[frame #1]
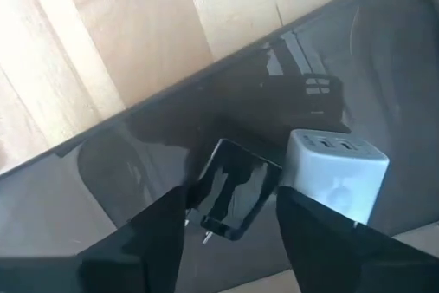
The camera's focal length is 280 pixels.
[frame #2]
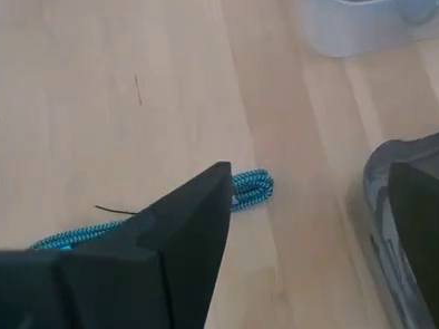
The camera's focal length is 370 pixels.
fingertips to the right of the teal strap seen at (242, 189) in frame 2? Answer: yes
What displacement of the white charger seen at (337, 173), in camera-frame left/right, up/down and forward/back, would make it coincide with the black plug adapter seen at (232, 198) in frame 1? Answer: 36 mm left, 11 mm down, 14 mm forward
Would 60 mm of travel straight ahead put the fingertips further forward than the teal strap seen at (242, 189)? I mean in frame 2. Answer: no
